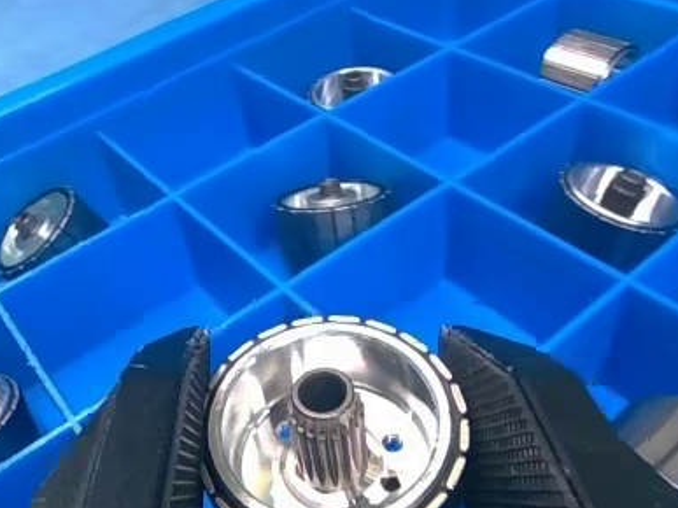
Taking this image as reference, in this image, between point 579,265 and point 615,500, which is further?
point 579,265

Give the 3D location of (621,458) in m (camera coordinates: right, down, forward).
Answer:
(0.026, 0.019, 0.068)

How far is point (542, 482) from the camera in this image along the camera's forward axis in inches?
2.70

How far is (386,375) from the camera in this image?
3.63 inches

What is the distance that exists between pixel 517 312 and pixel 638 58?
3.95 inches

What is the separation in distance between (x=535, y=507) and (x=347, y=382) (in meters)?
0.02

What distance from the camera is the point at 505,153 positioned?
0.630ft

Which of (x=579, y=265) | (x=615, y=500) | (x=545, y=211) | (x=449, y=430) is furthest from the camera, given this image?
(x=545, y=211)

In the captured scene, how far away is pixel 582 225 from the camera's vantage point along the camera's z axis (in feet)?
0.62

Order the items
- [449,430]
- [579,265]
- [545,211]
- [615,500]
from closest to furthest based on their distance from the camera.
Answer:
1. [615,500]
2. [449,430]
3. [579,265]
4. [545,211]

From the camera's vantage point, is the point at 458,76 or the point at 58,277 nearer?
the point at 58,277

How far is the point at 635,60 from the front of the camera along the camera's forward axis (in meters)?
0.23

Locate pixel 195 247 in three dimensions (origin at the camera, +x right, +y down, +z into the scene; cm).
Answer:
(-4.0, -0.2, 19.0)

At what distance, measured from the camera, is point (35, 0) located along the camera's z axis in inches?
15.35

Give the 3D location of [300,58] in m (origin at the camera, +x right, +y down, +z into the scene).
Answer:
(-0.014, -0.068, 0.243)

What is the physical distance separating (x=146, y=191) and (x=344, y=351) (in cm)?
12.0

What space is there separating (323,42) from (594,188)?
0.349ft

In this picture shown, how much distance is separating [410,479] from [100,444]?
1.44 inches

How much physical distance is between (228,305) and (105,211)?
56mm

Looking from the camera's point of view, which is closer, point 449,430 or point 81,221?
point 449,430

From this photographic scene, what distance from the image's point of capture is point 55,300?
172 millimetres

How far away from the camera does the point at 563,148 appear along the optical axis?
20.5 centimetres

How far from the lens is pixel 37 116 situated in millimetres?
193
